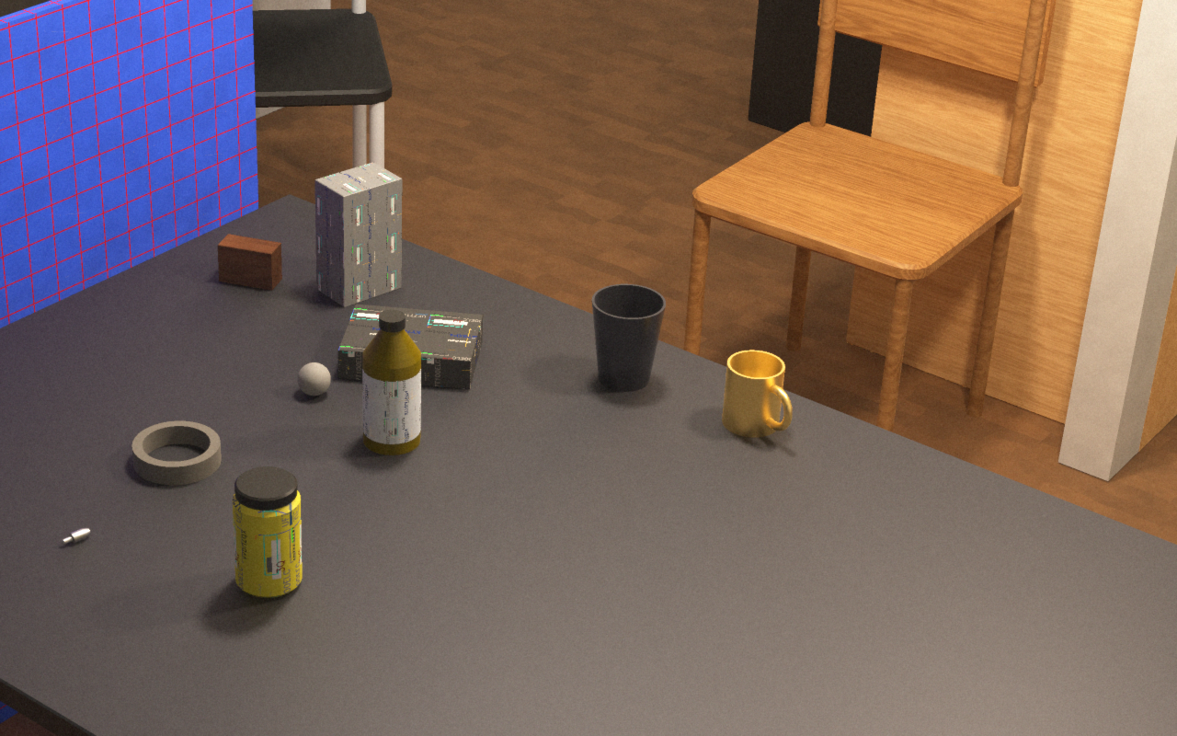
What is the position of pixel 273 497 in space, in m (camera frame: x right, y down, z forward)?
(-0.318, 0.130, 2.196)

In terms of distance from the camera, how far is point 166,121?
2945mm

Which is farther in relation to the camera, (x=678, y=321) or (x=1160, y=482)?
(x=678, y=321)

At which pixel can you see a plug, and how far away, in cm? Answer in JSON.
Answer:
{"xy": [76, 535], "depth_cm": 232.0}

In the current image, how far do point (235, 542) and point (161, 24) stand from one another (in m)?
0.92

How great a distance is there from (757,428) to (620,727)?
1.869 ft

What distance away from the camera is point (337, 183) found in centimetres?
276.0

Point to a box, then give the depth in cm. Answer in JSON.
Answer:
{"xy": [359, 234], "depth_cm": 277.2}

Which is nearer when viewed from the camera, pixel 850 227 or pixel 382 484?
pixel 382 484

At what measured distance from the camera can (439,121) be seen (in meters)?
4.97

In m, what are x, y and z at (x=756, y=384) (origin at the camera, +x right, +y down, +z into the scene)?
(0.196, 0.019, 2.542)

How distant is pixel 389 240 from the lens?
2812 mm

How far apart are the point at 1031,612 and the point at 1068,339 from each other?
1.63m

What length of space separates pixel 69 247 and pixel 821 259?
1967 millimetres

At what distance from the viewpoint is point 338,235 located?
9.070ft

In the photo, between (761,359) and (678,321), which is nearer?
(761,359)

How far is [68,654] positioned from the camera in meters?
2.16

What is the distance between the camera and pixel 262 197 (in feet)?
15.05

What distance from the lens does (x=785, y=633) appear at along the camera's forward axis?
88.45 inches
